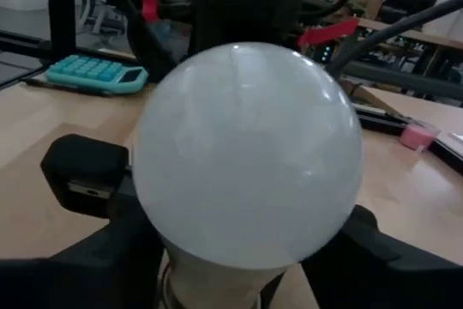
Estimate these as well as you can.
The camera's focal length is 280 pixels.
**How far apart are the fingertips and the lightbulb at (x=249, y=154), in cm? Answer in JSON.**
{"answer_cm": 5.7}

